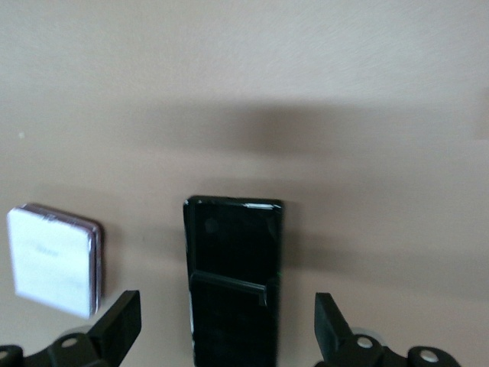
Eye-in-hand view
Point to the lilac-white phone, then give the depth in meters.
(53, 268), 0.240 m
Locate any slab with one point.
(233, 268)
